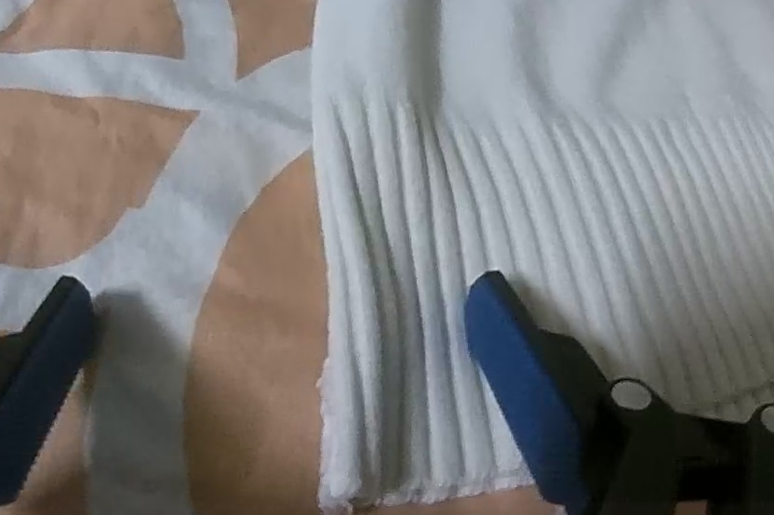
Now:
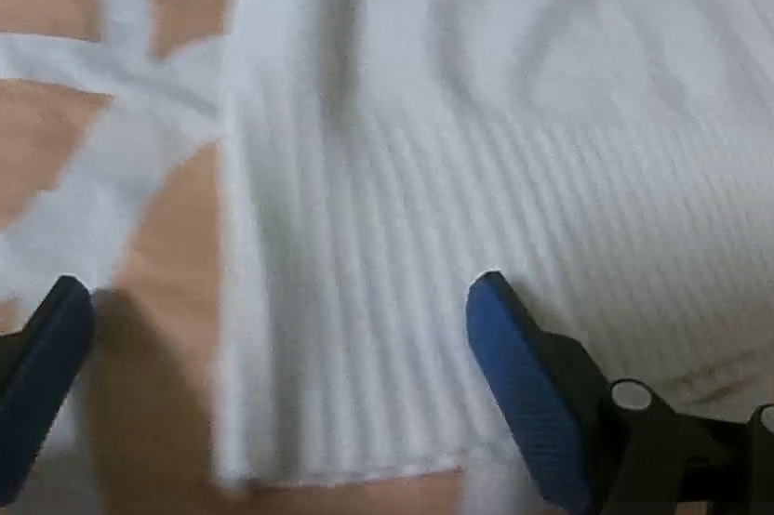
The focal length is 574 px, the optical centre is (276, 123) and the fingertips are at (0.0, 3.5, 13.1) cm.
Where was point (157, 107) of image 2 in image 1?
[245, 122]
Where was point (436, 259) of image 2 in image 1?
[524, 267]
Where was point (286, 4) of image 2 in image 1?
[368, 14]
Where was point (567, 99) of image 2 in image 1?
[647, 100]
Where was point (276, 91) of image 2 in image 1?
[366, 102]
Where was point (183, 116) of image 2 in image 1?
[272, 130]
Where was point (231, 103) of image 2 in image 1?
[322, 116]
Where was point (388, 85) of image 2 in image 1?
[474, 93]
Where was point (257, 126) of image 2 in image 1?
[349, 139]
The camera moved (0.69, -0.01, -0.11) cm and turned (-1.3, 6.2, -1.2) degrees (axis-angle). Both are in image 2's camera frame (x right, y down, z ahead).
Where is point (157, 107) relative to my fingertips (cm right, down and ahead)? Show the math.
In image 1: (245, 122)
Lens distortion: too large to triangulate
Depth by eye ≈ 15.1 cm
Right of the camera = (x - centre x) · depth / focal length = (157 - 276) · 15.1 / 574 = -3.1 cm
Down from the camera = (y - centre y) · depth / focal length = (107 - 123) · 15.1 / 574 = -0.4 cm
From the fingertips = (right, down, depth) - fingertips = (-3.1, -0.4, 15.1) - (0.0, 3.5, 13.1) = (-3.1, -3.9, 2.0) cm
Between the fingers? no
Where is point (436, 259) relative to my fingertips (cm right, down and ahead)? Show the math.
In image 1: (524, 267)
Lens distortion: too large to triangulate
Depth by eye ≈ 12.6 cm
Right of the camera ≈ 3.7 cm
Down from the camera ≈ 3.1 cm
From the fingertips = (right, down, depth) - fingertips = (3.7, 3.1, 12.6) - (0.0, 3.5, 13.1) = (3.7, -0.4, -0.5) cm
Between the fingers? maybe
